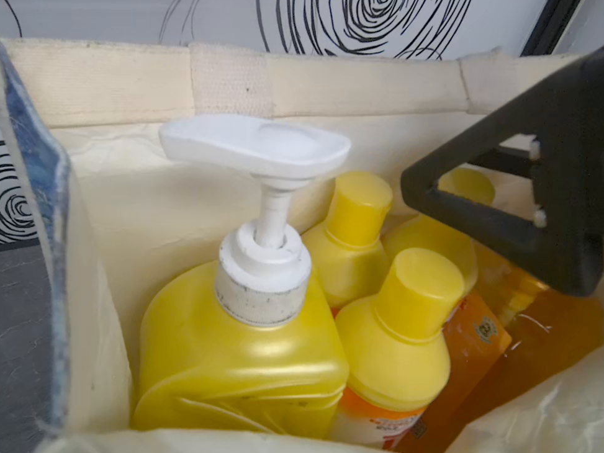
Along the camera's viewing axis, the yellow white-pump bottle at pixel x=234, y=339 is 15 centimetres out.
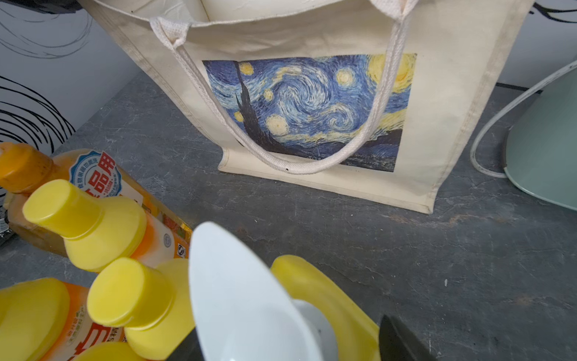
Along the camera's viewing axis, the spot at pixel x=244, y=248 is 7 centimetres out.
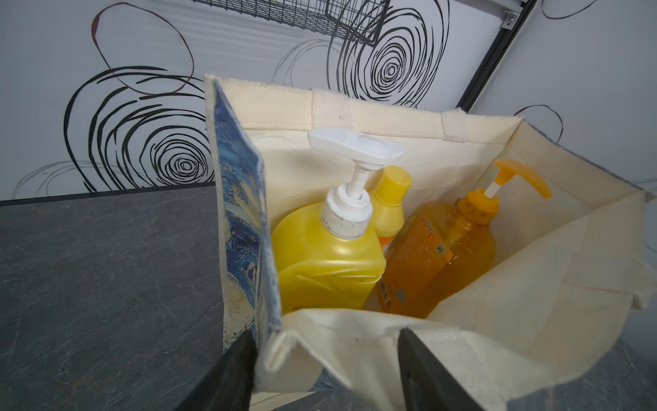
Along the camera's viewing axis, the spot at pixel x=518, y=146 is 27 centimetres out.
